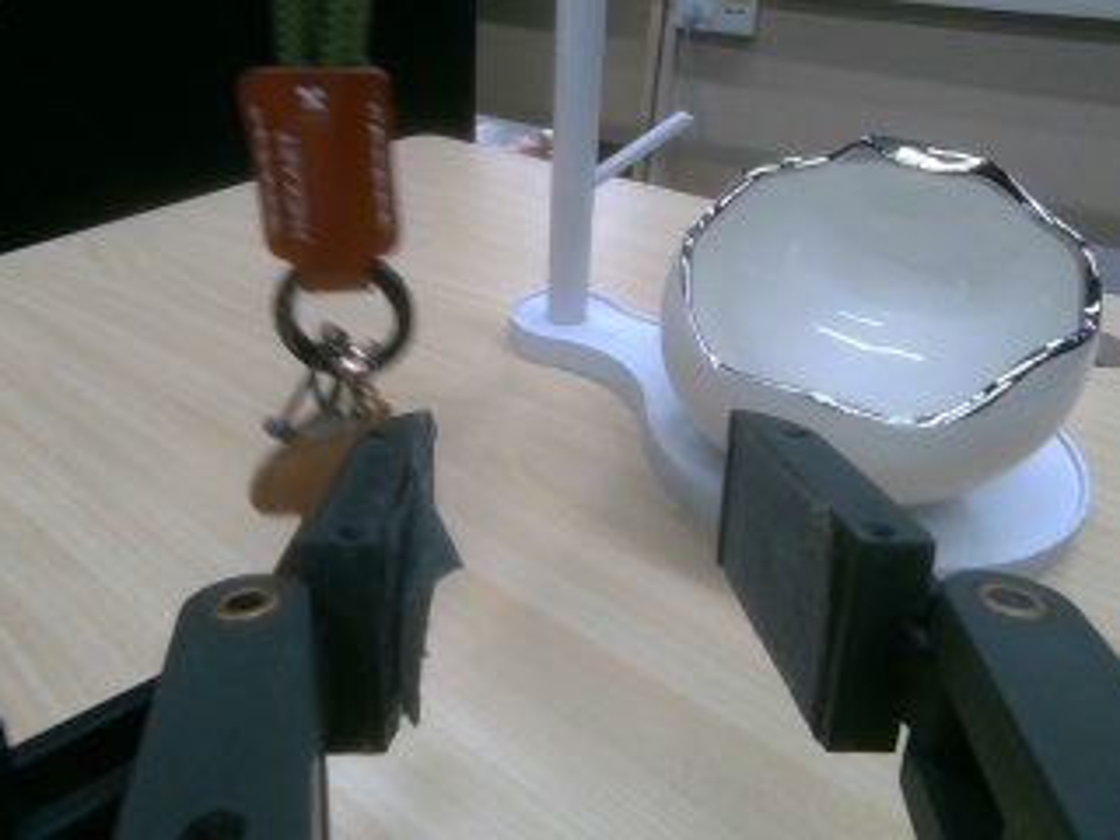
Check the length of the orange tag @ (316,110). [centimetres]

around 3.7 cm

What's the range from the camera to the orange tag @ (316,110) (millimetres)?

around 125 mm

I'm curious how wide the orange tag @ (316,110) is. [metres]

around 0.023 m

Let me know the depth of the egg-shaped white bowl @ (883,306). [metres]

around 0.291 m

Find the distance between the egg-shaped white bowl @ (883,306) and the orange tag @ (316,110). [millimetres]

around 241 mm

